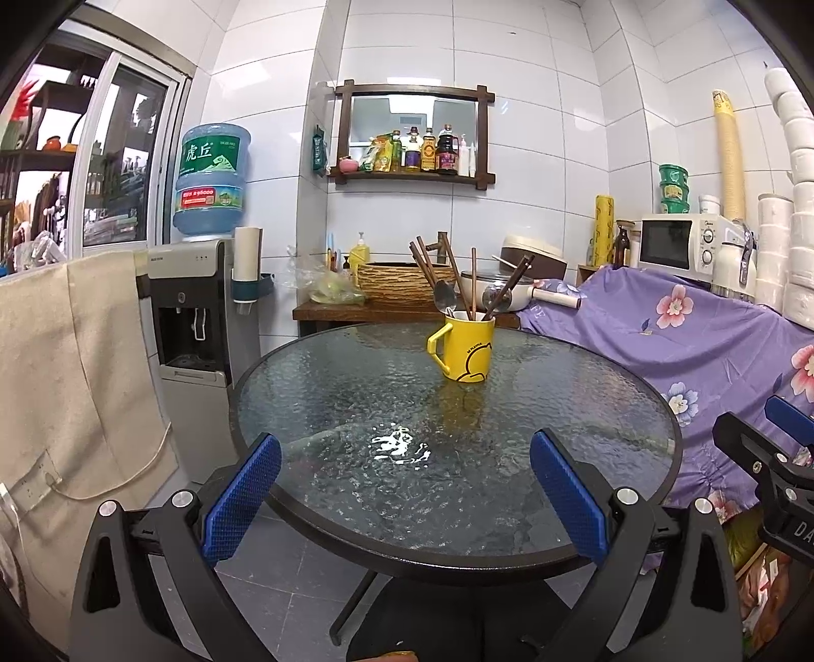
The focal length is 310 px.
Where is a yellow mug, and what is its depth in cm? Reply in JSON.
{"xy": [467, 343], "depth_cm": 49.6}
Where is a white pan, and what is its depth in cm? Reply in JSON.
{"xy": [524, 293], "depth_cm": 105.0}
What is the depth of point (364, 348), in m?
0.669
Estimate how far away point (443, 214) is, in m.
1.392
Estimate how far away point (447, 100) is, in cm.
121.1
